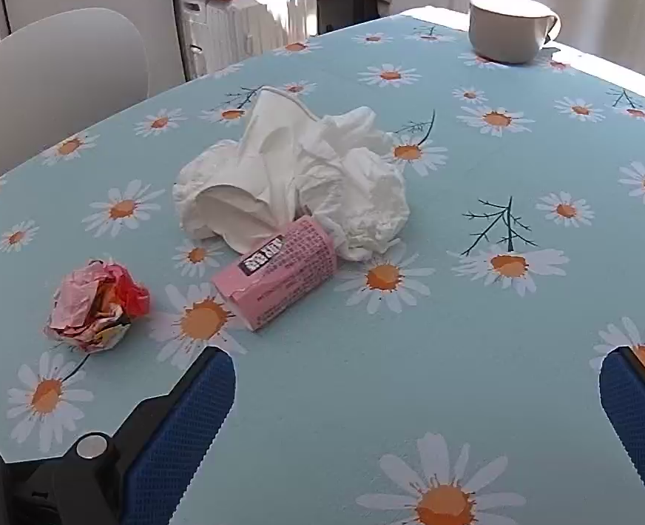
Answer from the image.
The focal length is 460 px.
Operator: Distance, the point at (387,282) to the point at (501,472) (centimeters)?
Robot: Roughly 12.1 centimeters.
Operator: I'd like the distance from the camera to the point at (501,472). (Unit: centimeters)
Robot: Depth: 17.1 centimeters.
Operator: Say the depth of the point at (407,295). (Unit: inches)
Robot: About 9.7 inches.
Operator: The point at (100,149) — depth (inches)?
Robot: It's about 15.5 inches away.
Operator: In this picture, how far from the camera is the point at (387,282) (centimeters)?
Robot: The camera is 25.4 centimeters from the point at (387,282).
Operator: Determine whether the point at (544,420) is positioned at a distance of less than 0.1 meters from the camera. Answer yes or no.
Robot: no
